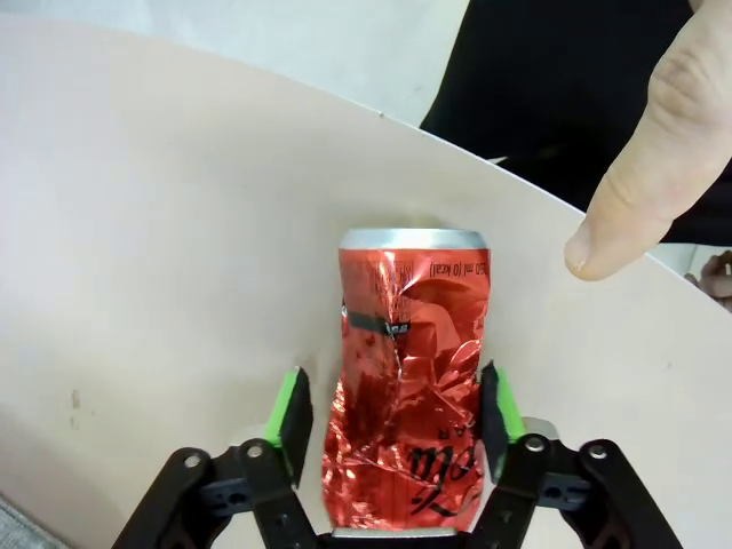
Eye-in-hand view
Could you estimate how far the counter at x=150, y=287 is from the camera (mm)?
155
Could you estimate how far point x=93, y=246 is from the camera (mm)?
151
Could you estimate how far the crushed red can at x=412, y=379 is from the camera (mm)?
123
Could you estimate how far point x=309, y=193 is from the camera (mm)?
159
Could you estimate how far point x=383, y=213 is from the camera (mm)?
162
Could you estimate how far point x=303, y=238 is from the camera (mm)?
159
